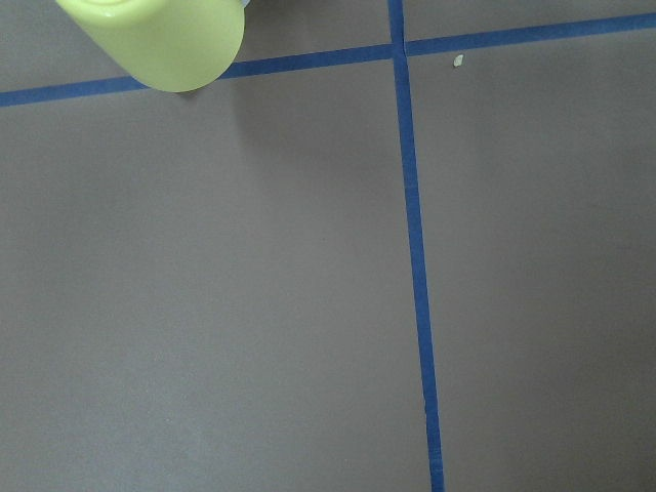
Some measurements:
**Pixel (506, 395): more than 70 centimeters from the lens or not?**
no

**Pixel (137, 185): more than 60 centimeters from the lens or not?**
no

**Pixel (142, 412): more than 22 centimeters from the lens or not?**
yes

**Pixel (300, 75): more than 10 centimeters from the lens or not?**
yes

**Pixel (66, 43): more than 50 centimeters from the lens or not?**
no

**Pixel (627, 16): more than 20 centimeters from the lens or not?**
yes

